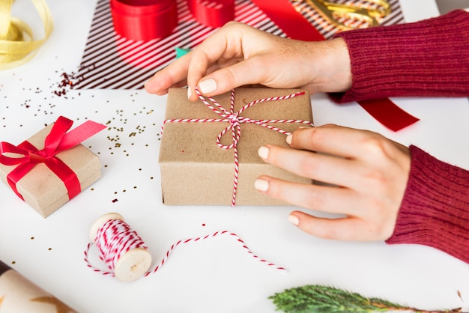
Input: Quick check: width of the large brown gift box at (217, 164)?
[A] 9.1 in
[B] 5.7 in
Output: B
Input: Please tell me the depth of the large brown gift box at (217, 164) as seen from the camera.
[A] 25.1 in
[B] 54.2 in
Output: A
